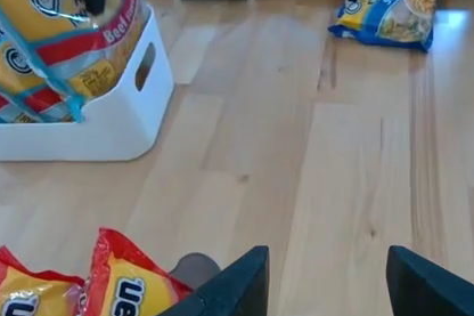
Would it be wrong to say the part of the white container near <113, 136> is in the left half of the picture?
No
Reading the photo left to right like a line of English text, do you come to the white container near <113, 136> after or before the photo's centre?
Before
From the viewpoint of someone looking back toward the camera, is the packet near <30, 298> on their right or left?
Right
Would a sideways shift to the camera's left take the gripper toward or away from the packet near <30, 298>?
Toward
